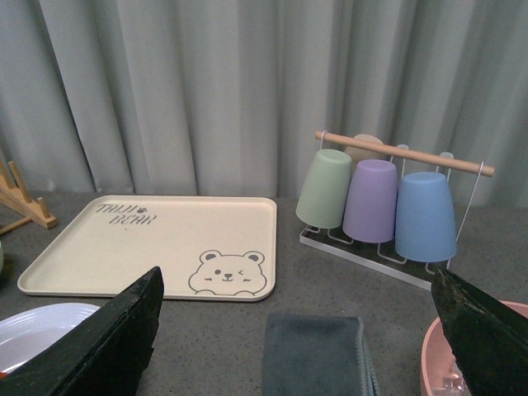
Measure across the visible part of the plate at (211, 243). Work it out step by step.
Actual size ≈ 38.4 cm
Edges: (49, 245), (274, 249)
Apparent size = √((274 - 49)² + (249 - 245)²) = 225 px
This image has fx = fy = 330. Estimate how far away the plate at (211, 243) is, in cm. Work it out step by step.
Distance = focal length × actual size / apparent size = 330 × 38.4 / 225 = 56.3 cm
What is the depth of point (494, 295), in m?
0.467
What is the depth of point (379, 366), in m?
0.371
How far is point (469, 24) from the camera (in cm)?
53.4
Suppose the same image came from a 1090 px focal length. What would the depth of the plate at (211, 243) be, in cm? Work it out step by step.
Distance = focal length × actual size / apparent size = 1090 × 38.4 / 225 = 186.0 cm
